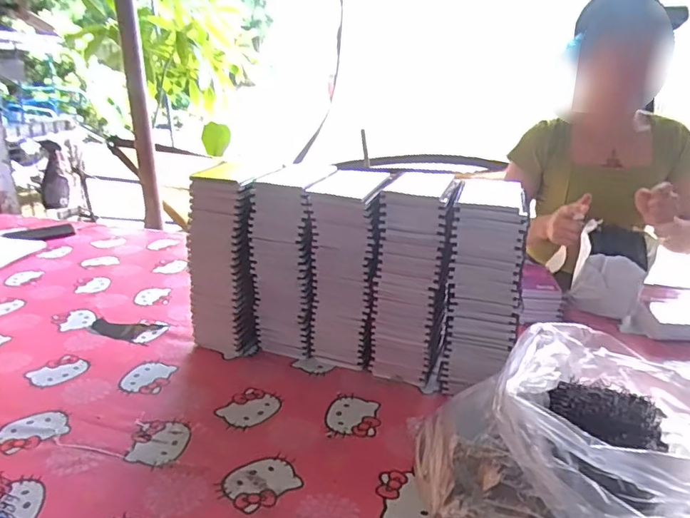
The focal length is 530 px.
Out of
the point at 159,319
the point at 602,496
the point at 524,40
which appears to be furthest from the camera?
the point at 524,40

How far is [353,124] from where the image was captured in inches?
69.88

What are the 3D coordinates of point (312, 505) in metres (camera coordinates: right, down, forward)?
(-0.036, 0.270, 0.577)

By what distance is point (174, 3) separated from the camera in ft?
7.429

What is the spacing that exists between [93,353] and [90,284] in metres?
0.270

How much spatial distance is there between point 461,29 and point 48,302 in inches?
58.45

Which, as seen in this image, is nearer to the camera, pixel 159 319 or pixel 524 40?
pixel 159 319

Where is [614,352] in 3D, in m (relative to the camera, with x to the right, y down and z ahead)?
(0.332, 0.115, 0.650)

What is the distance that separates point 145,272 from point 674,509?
1.048 m

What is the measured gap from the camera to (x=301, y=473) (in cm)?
62.1

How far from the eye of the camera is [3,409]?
2.406ft

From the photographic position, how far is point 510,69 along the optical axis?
1778 mm

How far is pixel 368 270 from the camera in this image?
29.61 inches

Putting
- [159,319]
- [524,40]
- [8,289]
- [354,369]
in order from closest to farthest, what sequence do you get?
[354,369], [159,319], [8,289], [524,40]

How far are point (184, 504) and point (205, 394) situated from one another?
19.7 centimetres

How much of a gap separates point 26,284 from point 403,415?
2.868 feet

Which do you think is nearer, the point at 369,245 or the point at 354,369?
the point at 369,245

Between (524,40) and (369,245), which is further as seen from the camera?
(524,40)

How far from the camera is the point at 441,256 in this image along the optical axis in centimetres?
70.5

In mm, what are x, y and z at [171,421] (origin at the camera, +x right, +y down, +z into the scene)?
(-232, 217, 704)

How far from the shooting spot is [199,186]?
0.803 metres

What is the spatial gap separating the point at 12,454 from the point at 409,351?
53.3 centimetres

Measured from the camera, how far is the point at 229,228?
795 mm
